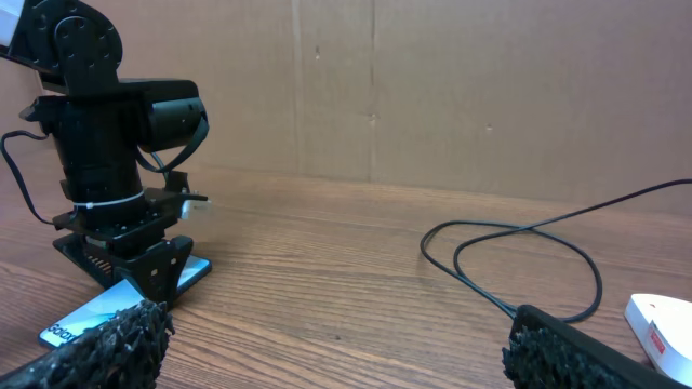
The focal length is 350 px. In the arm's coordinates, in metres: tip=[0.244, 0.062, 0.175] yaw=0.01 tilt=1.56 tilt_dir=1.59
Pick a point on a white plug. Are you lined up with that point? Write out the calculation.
White plug: pixel (656, 313)
Where the gripper would land if it went straight down: below the image
Error right in the image ≈ 0.276 m
Error up in the image ≈ 0.166 m
Image right, in the arm's axes = (cos(yaw), sin(yaw)) = (cos(0.01), sin(0.01)) = (1.000, 0.010)
Image up, in the arm's axes = (-sin(yaw), cos(yaw)) = (-0.010, 1.000)
Move = error right × image right + error up × image up = 0.276 × (1.000, 0.010) + 0.166 × (-0.010, 1.000) = (0.274, 0.169) m
Goal = tip + move = (0.244, 0.062) + (0.274, 0.169) = (0.518, 0.231) m
Length of the move = √(0.274² + 0.169²) = 0.322 m
Lined up (within 0.02 m)? 0.322 ≥ 0.02, so no
